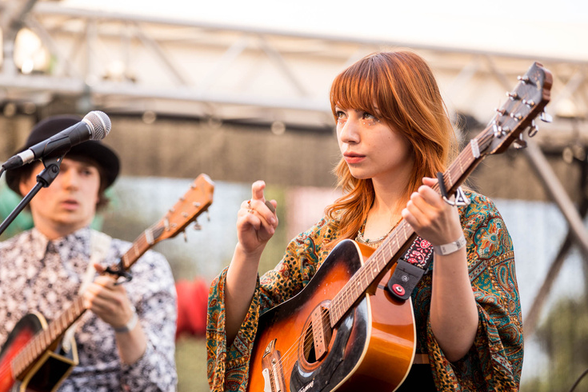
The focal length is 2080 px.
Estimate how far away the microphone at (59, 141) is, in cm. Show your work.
Opposite edges: (5, 170), (109, 118)
Real size across the line of sight ≈ 24.2 cm
Apparent size = √((109 - 5)² + (170 - 118)²) = 116 px
Depth = focal length · real size / apparent size = 2080 · 24.2 / 116 = 433.9 cm
